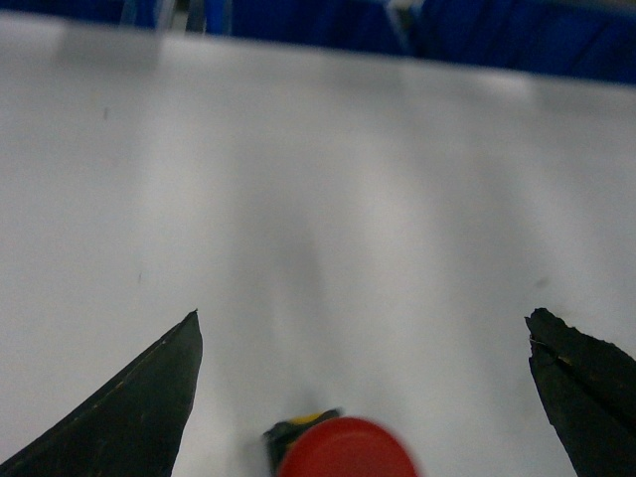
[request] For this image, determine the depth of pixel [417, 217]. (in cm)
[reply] 22.1
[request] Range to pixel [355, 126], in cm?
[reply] 24.0
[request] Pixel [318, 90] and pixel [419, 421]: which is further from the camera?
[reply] pixel [318, 90]
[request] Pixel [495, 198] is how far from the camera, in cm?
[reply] 24.0
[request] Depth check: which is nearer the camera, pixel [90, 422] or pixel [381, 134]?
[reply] pixel [90, 422]
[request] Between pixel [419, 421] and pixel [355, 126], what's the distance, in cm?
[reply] 16.4
